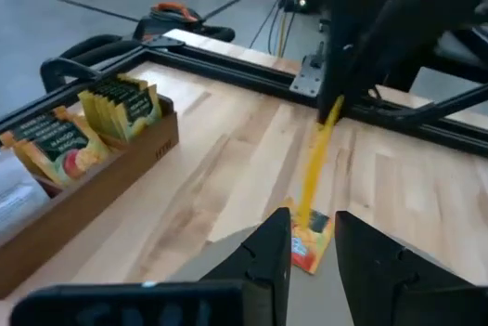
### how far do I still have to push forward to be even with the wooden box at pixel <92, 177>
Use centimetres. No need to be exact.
17 centimetres

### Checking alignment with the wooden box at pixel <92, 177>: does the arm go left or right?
left

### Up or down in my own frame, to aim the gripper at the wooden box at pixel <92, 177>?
down

